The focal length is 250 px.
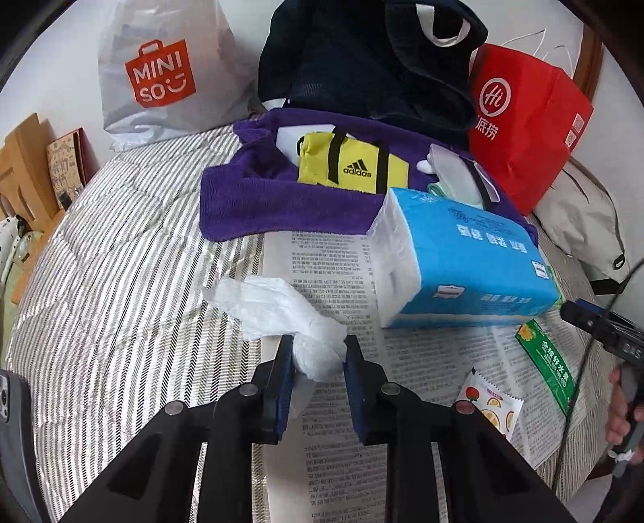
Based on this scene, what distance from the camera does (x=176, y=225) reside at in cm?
18.6

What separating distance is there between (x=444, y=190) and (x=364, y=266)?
15.9 cm

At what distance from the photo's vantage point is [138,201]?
199mm

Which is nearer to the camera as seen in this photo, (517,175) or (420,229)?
(420,229)

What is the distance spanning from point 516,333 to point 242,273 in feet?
0.80

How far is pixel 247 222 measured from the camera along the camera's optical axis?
18.3cm

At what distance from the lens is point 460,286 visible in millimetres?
117

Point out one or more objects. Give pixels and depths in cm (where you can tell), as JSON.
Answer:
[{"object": "phone", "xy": [8, 406]}, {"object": "blue tissue pack", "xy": [463, 266], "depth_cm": 12.2}, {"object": "striped quilt", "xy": [101, 282]}, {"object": "newspaper", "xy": [330, 451], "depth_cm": 10.7}, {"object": "crumpled white tissue", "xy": [278, 306], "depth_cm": 13.2}, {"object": "red paper bag", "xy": [519, 121]}]

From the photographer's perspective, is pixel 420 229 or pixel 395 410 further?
pixel 420 229

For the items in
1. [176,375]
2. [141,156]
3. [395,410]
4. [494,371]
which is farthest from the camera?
[141,156]

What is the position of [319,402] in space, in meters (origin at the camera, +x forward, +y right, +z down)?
(0.124, 0.001, 0.068)

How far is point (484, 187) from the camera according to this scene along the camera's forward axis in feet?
0.85

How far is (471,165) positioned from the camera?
0.897ft

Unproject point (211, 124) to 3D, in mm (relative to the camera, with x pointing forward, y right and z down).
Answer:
(292, -161, -233)

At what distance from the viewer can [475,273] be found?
0.12 m

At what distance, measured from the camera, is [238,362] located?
131mm

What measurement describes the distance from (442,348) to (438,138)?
1.069ft

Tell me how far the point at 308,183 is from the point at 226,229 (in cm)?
7.5
